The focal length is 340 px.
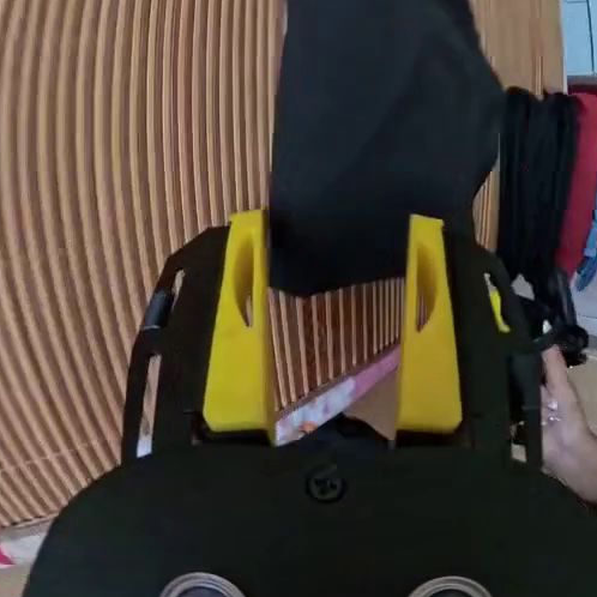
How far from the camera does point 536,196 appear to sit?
0.53 meters

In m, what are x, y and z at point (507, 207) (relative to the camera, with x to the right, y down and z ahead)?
(0.410, -0.163, 0.563)

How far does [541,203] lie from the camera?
0.53 m

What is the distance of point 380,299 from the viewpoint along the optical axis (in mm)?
346

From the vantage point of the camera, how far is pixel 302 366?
0.30 meters

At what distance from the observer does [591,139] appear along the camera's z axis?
413 mm

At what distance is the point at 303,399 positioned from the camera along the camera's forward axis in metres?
0.31

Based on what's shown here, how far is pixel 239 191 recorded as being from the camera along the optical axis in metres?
0.21

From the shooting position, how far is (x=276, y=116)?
0.20 metres

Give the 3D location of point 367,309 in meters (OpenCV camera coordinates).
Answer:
(0.069, 0.012, 0.336)

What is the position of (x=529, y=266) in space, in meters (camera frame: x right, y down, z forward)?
(0.483, -0.047, 0.605)

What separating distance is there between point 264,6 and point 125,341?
229mm

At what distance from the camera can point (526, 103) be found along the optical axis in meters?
0.47
